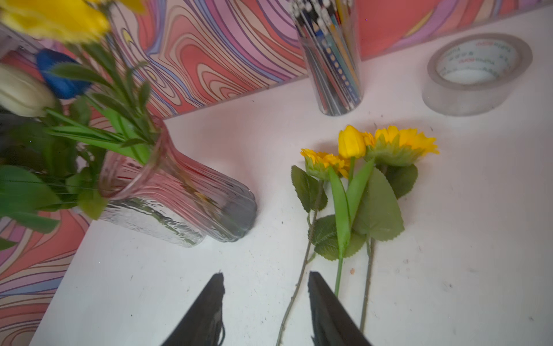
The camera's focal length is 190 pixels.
Prompt: What's the distance from the claw tips to the stem @ (321, 182) (centimetres)?
Response: Roughly 24.0 cm

Prompt: What's the distance from the claw tips to the small sunflower @ (396, 147) (centimetres)?
Response: Roughly 23.9 cm

